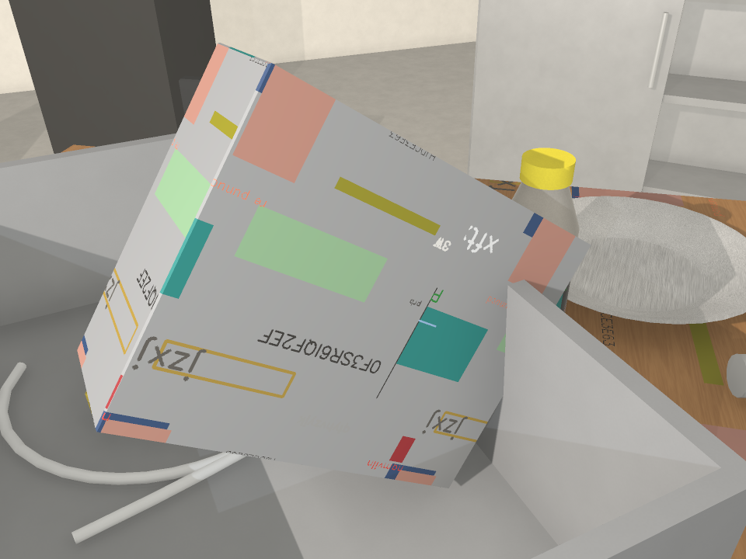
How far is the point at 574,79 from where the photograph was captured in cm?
154.5

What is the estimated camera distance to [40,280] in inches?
18.99

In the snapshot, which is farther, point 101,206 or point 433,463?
point 101,206

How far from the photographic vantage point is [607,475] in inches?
10.93

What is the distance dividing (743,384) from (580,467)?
6.91 inches

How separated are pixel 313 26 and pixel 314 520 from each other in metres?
3.384

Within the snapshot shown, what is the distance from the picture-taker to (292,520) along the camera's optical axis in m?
0.343

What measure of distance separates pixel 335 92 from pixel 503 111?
1.513 m

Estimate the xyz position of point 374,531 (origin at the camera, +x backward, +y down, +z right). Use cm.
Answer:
(-33.7, 12.7, 0.1)

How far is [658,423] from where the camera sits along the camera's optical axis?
0.242m

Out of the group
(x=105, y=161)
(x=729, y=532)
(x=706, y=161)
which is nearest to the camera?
(x=729, y=532)

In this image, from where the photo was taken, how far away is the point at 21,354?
18.07 inches

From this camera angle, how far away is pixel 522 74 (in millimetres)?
1591

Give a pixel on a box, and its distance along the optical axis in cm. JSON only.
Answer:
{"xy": [312, 288], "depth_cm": 26.2}

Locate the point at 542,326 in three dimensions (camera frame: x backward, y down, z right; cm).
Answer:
(-29.4, 2.1, 7.5)

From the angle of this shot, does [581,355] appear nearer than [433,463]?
Yes

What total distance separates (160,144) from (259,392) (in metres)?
0.267

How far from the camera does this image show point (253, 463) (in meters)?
0.375
